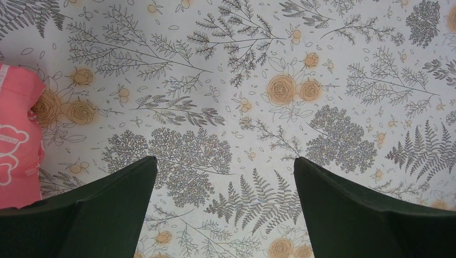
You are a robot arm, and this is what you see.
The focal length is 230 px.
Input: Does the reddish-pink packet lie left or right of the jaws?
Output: left
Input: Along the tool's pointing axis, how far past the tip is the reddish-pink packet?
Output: about 7.7 centimetres
